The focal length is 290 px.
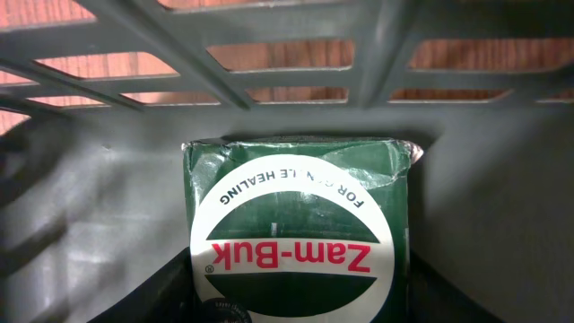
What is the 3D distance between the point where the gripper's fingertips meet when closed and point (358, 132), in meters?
0.049

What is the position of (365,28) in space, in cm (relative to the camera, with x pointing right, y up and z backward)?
(1.1, 1.9, -4.0)

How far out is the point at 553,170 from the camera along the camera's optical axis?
0.291ft

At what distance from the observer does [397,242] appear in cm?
7.4

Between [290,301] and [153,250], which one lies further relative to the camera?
[153,250]

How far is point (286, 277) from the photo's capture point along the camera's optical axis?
7.6 centimetres

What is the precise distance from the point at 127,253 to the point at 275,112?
80 millimetres

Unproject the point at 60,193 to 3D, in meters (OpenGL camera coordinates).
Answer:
(-0.091, -0.012, -0.115)

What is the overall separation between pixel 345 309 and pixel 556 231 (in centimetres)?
7.3

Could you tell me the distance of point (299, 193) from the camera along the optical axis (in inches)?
3.00

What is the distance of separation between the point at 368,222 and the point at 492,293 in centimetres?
5.7

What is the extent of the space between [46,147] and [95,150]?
1.7 centimetres

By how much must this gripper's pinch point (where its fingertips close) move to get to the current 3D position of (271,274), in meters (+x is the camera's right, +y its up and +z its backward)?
(-0.004, 0.004, 0.018)

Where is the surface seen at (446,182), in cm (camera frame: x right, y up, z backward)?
(5.1, -0.7, -9.4)

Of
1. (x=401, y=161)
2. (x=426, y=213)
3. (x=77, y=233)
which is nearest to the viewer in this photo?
(x=401, y=161)

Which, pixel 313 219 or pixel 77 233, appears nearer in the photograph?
pixel 313 219

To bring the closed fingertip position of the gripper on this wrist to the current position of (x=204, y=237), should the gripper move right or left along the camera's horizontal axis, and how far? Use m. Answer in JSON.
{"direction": "left", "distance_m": 0.022}

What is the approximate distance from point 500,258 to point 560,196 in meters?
0.026

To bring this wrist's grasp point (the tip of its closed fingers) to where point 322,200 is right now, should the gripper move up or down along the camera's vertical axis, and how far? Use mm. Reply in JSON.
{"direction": "up", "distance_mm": 24}

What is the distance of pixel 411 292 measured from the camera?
0.219 ft

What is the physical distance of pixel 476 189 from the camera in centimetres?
9.3

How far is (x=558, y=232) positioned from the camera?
0.090m

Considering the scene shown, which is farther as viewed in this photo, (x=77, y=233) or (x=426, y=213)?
(x=77, y=233)

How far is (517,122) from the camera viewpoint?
0.089m

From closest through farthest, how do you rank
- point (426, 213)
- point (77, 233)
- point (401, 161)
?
1. point (401, 161)
2. point (426, 213)
3. point (77, 233)

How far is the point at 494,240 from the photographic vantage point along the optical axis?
0.093 meters

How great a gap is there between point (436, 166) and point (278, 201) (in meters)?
0.054
